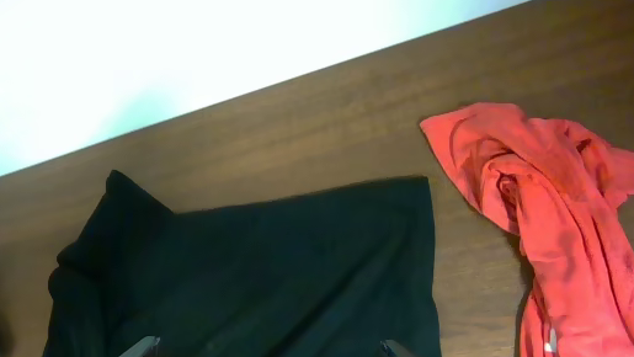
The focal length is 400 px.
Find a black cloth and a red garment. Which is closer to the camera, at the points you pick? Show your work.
Black cloth: pixel (272, 286), depth ≈ 52.4 cm
Red garment: pixel (534, 170), depth ≈ 42.7 cm
Comparison: 42.7 < 52.4
Closer to the camera: red garment
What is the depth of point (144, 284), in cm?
58.2
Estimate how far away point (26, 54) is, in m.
0.54
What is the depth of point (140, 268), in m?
0.59
